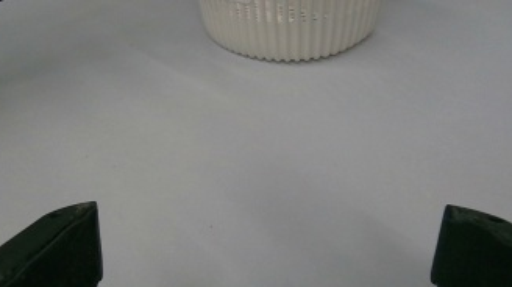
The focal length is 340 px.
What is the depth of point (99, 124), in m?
0.239
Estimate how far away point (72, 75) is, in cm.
29.1
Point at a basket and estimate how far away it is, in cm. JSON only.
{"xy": [292, 27], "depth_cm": 22.9}
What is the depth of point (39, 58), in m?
0.323
